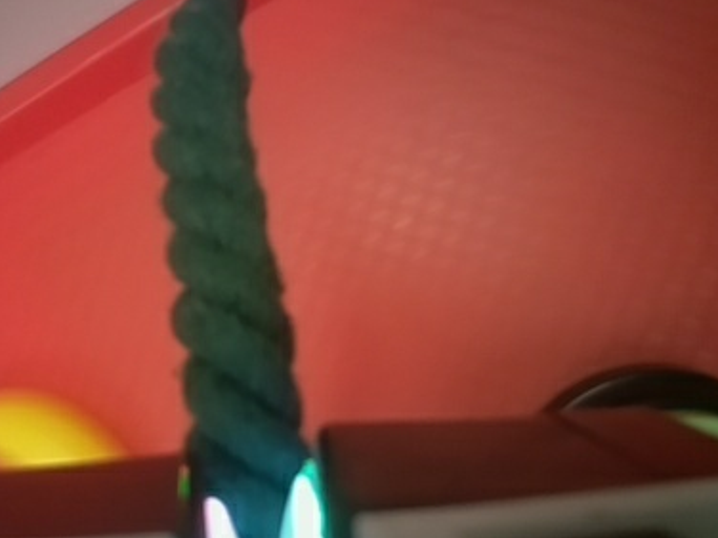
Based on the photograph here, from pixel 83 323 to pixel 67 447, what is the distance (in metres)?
0.047

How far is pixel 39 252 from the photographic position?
0.231 m

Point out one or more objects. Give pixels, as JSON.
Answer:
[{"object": "rope", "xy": [228, 256]}]

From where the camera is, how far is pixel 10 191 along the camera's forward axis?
23.2 cm

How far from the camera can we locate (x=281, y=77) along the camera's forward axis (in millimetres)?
222

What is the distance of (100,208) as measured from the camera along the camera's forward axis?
228 millimetres

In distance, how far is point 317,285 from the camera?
0.221 metres

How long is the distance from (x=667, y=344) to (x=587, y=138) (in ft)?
0.234

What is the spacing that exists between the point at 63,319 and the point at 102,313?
1.7 centimetres

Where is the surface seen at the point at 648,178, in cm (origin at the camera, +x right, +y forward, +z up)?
(9.3, 21.3, 2.9)

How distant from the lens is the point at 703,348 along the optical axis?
0.212 metres

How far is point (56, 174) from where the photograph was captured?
230mm

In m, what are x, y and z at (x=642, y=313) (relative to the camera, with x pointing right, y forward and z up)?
(0.091, 0.213, -0.014)

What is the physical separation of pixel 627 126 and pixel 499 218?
0.050m

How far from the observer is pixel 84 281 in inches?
9.00
